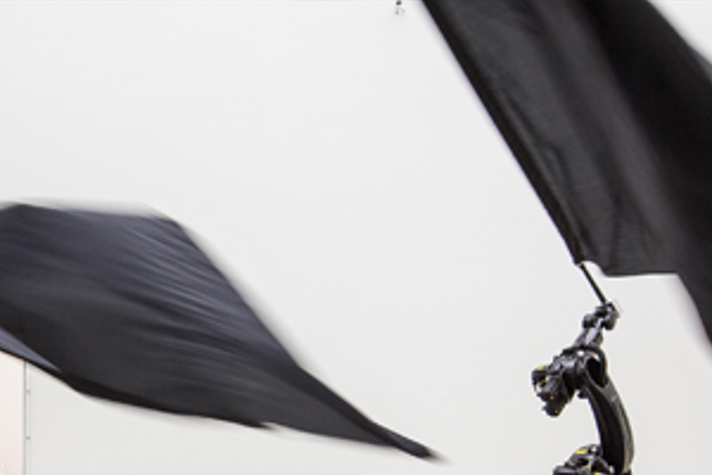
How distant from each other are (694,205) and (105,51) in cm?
963

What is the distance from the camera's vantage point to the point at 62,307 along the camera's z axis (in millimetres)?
2897

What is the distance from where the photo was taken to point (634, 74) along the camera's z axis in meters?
2.81

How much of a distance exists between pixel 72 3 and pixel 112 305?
9.45 metres

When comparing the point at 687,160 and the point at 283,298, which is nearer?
the point at 687,160

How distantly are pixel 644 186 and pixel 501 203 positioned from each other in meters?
8.68

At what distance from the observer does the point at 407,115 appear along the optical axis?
459 inches

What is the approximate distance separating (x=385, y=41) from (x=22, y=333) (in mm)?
9358

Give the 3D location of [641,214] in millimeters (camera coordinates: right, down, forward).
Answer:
(819, -68, 3072)

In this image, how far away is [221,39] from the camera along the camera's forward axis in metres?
11.6

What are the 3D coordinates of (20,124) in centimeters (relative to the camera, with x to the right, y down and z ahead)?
(-372, -125, 1133)

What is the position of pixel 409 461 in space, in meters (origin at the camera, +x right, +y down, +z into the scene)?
(0.54, 2.30, 11.03)

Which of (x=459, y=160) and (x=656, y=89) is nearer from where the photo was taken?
(x=656, y=89)

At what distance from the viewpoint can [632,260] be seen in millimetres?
3363

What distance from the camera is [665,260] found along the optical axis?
3.07m

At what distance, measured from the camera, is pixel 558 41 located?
288 centimetres

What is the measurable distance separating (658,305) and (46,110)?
7014 mm

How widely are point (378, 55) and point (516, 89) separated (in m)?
8.80

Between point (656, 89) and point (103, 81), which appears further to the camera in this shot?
point (103, 81)

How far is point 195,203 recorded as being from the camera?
11.3 meters

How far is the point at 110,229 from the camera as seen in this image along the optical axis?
3.67m
